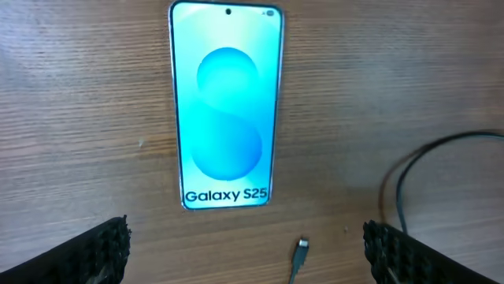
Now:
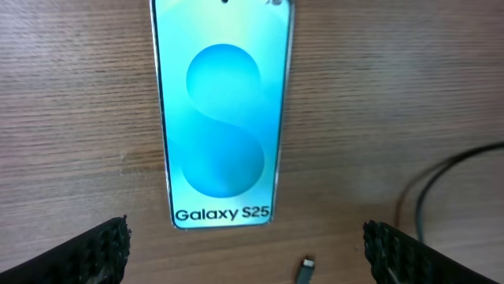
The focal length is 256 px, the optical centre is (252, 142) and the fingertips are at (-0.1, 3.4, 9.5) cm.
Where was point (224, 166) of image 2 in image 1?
[229, 151]
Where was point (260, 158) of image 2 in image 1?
[258, 144]
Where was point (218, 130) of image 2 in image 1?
[223, 120]
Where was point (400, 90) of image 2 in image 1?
[376, 86]
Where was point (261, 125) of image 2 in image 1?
[259, 115]
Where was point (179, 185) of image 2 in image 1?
[189, 169]
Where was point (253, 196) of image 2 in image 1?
[253, 179]
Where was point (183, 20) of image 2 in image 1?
[195, 29]
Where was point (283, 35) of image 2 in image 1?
[276, 40]
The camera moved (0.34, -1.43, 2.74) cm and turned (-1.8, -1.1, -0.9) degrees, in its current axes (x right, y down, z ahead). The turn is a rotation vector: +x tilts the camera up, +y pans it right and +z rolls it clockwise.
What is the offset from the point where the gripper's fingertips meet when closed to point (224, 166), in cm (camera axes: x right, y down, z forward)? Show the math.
Same point in image 1: (229, 151)
Lens distortion: small
With the camera's turn undone = (229, 151) rotated by (1.8, 1.1, 0.9) degrees = (234, 143)
Disparity in y = 143 - 166 = -23 px
Pixels from centre = 143 - 142 = 1 px
Depth = (focal length * move down - pixels from centre * move ahead) / disparity = (256 * (-1.43) - 1 * 2.74) / (-23) = (-366.08 - 2.74) / (-23) = -368.82 / (-23) = 16.0 cm
Right of the camera = (x - centre x) * depth / focal length = (224 - 252) * 16.0 / 256 = -1.8 cm
Down from the camera = (y - centre y) * depth / focal length = (166 - 142) * 16.0 / 256 = 1.5 cm
From the fingertips = (right, down, depth) - fingertips = (-1.8, 1.5, 16.0) - (-0.1, 3.4, 9.5) = (-1.7, -1.9, 6.5) cm
Would the fingertips close on that exact spot? no
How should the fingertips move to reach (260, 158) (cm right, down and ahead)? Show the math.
Same point in image 1: (258, 144)
Lens distortion: small
With the camera's turn undone = (258, 144) rotated by (1.8, 1.1, 0.9) degrees = (263, 136)
Disparity in y = 136 - 158 = -22 px
Pixels from centre = 136 - 142 = -6 px
Depth = (focal length * move down - pixels from centre * move ahead) / disparity = (256 * (-1.43) - (-6) * 2.74) / (-22) = (-366.08 - (-16.44)) / (-22) = -349.64 / (-22) = 15.9 cm
Right of the camera = (x - centre x) * depth / focal length = (260 - 252) * 15.9 / 256 = 0.5 cm
Down from the camera = (y - centre y) * depth / focal length = (158 - 142) * 15.9 / 256 = 1.0 cm
From the fingertips = (right, down, depth) - fingertips = (0.5, 1.0, 15.9) - (-0.1, 3.4, 9.5) = (0.6, -2.4, 6.4) cm
Would the fingertips close on that exact spot? no
